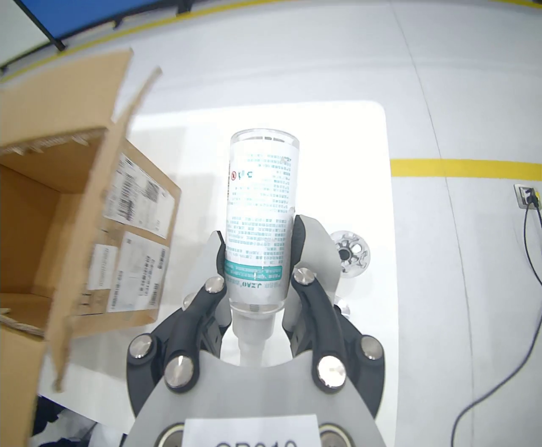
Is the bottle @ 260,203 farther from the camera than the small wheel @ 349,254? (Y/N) N
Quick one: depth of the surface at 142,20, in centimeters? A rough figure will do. Roughly 181cm from the viewpoint.
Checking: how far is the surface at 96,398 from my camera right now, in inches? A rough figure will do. 12in from the camera.
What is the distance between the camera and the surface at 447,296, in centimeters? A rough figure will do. I'd estimate 74cm.
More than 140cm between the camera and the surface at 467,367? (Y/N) N
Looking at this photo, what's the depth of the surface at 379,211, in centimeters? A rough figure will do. About 31cm.
